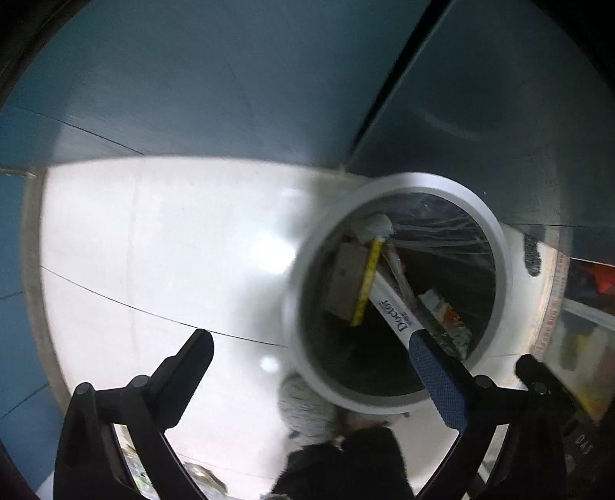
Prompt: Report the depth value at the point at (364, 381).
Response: Depth: 238 mm.

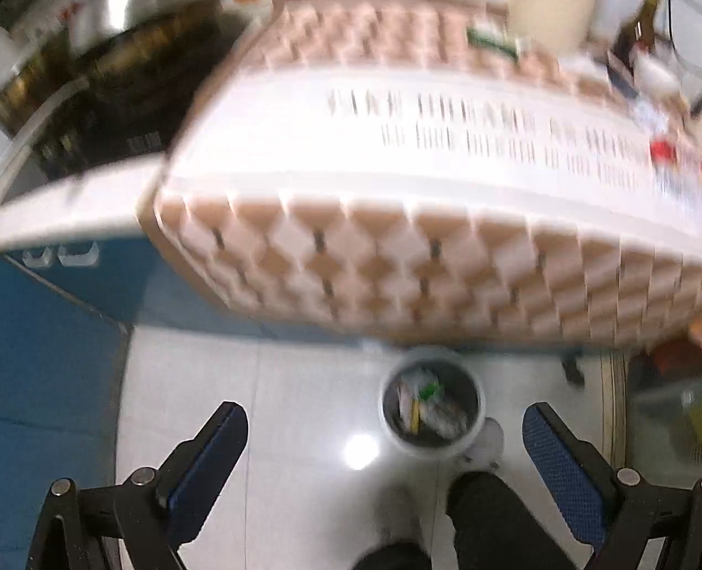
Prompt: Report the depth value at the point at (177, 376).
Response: Depth: 1060 mm.

